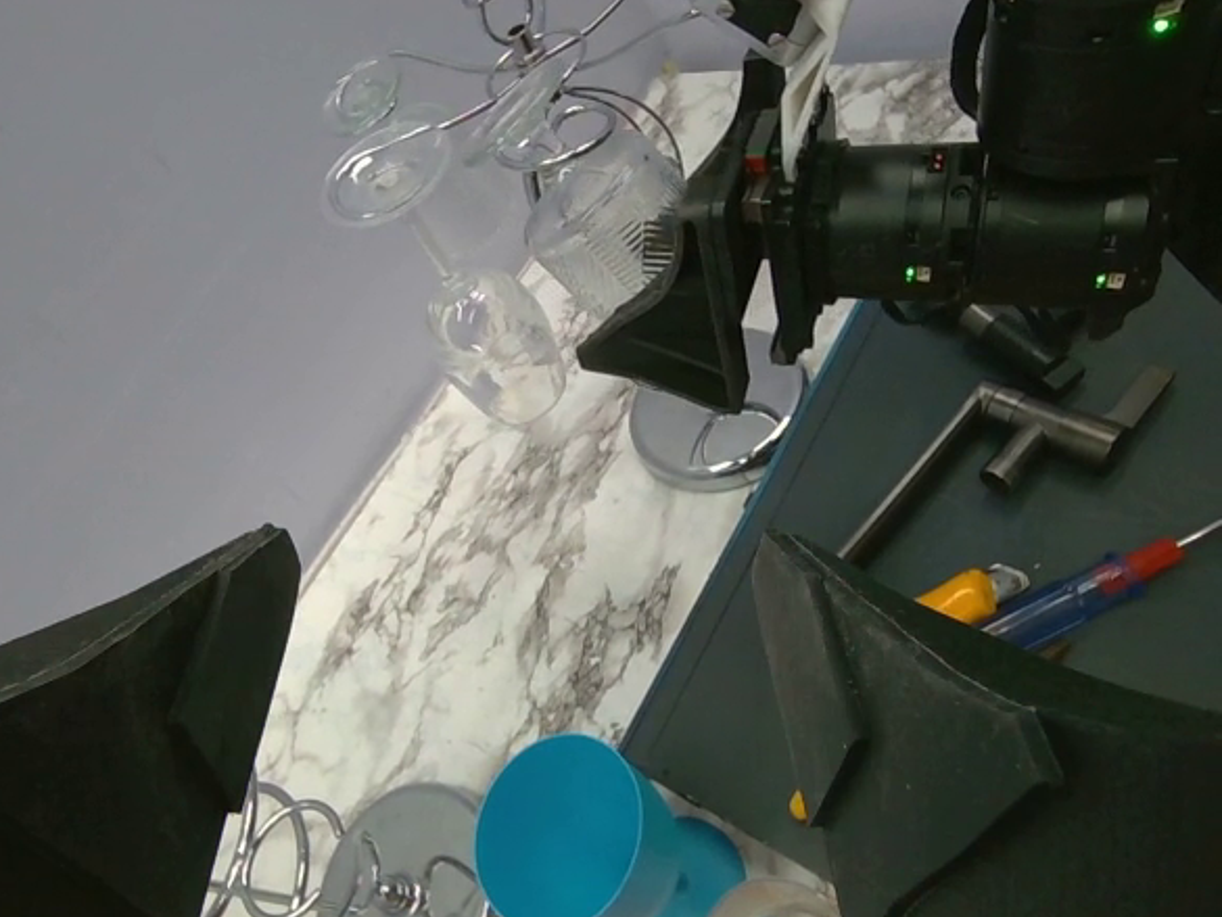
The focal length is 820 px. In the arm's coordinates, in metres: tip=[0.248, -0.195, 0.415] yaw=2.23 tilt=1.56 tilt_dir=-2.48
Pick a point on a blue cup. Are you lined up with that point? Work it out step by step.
Blue cup: pixel (565, 836)
Going straight down, the gripper lands at: (870, 905)
Error right in the image: about -0.132 m
Error up in the image: about 0.031 m
Image right, in the arm's axes = (cos(yaw), sin(yaw)) = (cos(2.23), sin(2.23)) = (-0.612, 0.790)
Image up, in the arm's axes = (-sin(yaw), cos(yaw)) = (-0.790, -0.612)
Move = error right * image right + error up * image up = -0.132 * (-0.612, 0.790) + 0.031 * (-0.790, -0.612) = (0.056, -0.123) m
Target = tip + move = (0.248, -0.195) + (0.056, -0.123) = (0.304, -0.318) m
Length of the move = sqrt(0.056^2 + (-0.123)^2) = 0.135 m
Lined up (within 0.02 m)? 0.135 >= 0.02, so no
